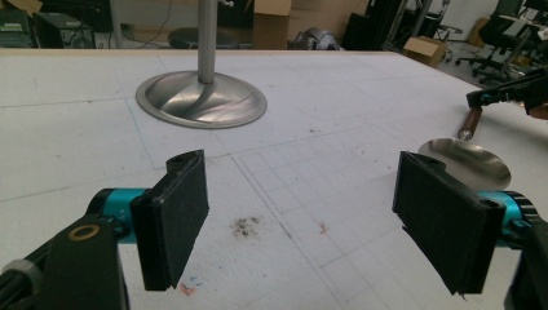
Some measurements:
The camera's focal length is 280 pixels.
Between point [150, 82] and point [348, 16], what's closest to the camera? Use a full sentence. When point [150, 82] and point [348, 16] are compared by distance to the camera, the closer is point [150, 82].
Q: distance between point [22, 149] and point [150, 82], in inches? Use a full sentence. distance from point [22, 149] to point [150, 82] is roughly 5.9 in
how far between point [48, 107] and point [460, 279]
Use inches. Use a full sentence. Measured in 3D, the distance from point [48, 107] to point [460, 279] is 13.1 in.
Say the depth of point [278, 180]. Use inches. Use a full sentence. In this image, the depth of point [278, 180] is roughly 9.3 in.
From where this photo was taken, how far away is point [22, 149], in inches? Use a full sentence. Judging by eye, point [22, 149] is 8.4 in from the camera.
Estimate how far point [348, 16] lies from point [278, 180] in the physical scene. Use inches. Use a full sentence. The vector from point [278, 180] to point [348, 16] has a length of 132.9 in.
